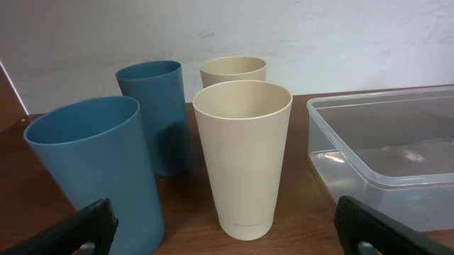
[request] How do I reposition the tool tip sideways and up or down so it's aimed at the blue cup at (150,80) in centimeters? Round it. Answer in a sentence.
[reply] The offset is 9 cm to the left and 0 cm up.
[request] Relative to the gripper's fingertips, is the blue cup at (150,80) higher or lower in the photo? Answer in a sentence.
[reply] The blue cup at (150,80) is higher in the photo.
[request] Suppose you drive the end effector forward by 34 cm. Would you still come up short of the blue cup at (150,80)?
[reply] no
